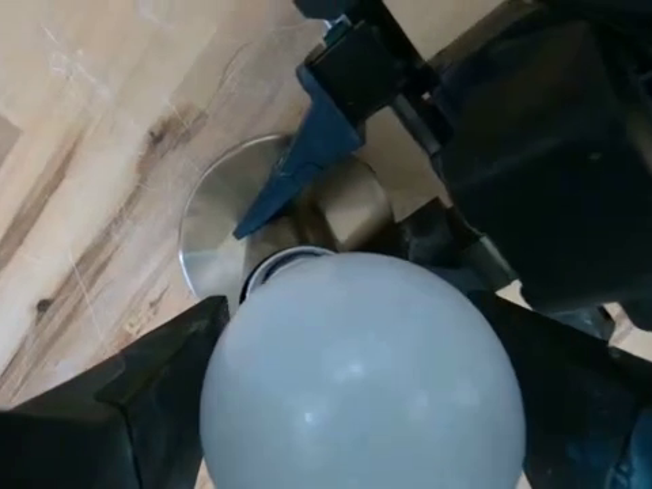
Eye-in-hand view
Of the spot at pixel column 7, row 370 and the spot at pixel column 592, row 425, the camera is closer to the spot at pixel column 592, row 425.
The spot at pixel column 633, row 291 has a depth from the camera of 3.8 inches.
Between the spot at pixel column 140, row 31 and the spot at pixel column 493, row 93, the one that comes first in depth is the spot at pixel column 493, row 93.
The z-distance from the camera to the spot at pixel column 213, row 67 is 7.6 inches.
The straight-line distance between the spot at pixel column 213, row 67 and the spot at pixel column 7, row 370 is 7.4 inches.
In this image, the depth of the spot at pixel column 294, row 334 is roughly 2.8 inches.
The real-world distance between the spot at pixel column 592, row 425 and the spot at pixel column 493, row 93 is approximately 2.7 inches.
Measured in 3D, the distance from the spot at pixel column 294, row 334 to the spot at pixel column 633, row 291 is 3.0 inches.
